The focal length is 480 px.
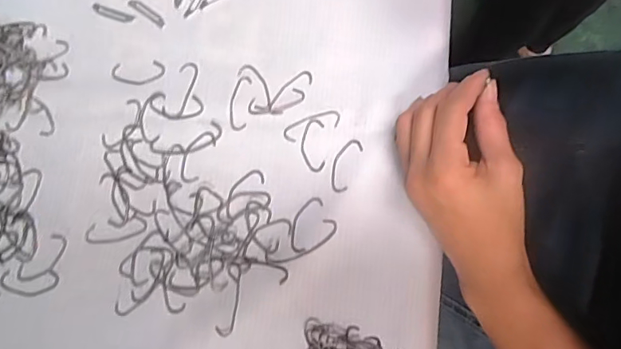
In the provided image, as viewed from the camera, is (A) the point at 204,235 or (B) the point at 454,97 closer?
(B) the point at 454,97

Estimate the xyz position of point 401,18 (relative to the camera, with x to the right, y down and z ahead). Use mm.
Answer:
(68, -116, 353)

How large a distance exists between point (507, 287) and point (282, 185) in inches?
6.28

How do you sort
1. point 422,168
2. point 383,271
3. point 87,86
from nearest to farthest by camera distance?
point 422,168
point 383,271
point 87,86

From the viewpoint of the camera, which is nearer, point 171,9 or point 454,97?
point 454,97

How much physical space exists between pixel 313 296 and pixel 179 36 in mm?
212

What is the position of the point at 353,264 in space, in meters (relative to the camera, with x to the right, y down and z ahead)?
(0.029, 0.060, 0.323)

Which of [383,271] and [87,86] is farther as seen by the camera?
[87,86]

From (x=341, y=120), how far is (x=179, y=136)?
0.115 m

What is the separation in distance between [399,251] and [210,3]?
0.229 meters

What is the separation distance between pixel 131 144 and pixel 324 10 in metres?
0.171

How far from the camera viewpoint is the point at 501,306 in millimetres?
286

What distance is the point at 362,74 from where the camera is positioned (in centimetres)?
34.8

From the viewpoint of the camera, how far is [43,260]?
1.112ft

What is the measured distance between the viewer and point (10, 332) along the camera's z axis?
13.14 inches

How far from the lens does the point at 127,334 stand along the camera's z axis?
32.5 cm

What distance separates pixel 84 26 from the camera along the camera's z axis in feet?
1.202

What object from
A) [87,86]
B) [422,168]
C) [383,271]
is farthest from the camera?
[87,86]

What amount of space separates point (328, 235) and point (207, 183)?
9.2cm

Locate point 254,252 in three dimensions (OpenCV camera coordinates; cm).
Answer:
(-3.7, 5.3, 33.0)

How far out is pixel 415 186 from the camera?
28.6 centimetres

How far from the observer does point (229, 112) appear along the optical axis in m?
0.349

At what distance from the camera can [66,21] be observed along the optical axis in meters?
0.368
